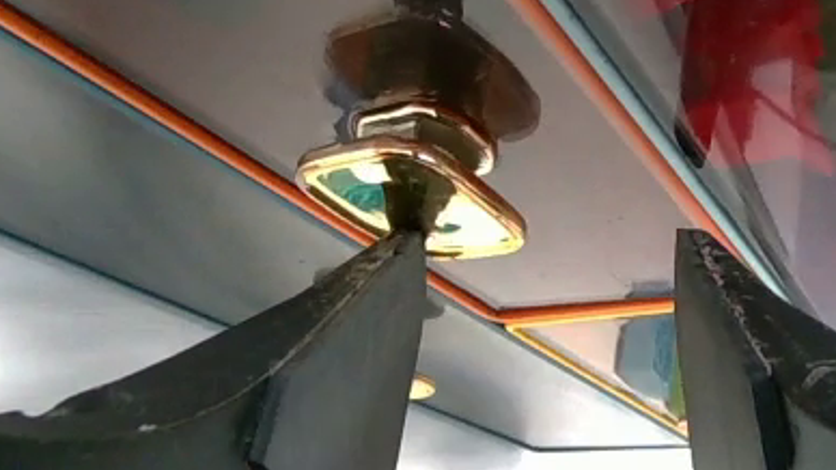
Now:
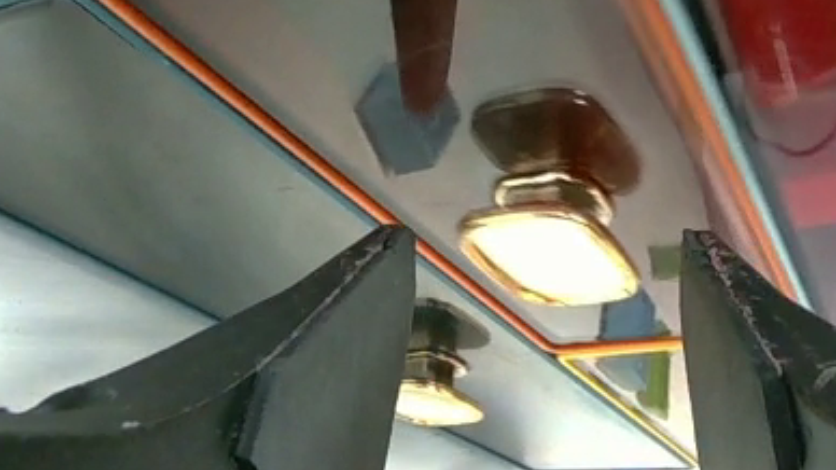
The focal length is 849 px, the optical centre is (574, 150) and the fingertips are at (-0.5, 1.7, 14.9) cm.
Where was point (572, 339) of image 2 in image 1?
[512, 305]
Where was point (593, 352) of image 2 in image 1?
[541, 320]
